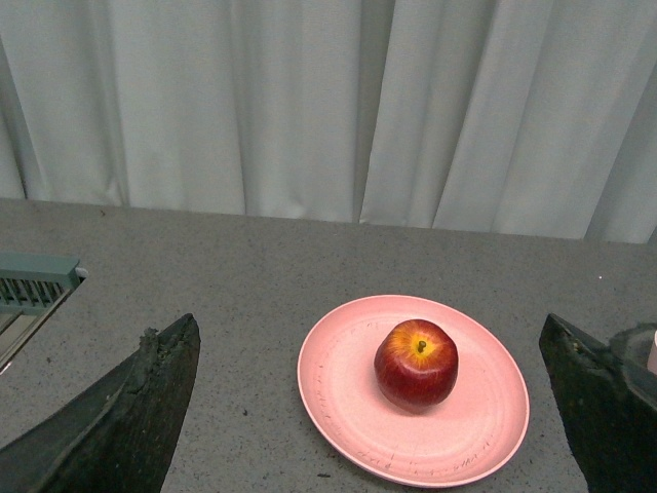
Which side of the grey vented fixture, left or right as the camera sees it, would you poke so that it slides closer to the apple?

left

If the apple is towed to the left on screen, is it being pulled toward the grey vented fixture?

yes

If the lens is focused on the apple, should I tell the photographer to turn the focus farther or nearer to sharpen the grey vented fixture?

farther

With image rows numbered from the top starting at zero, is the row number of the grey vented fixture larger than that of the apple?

no

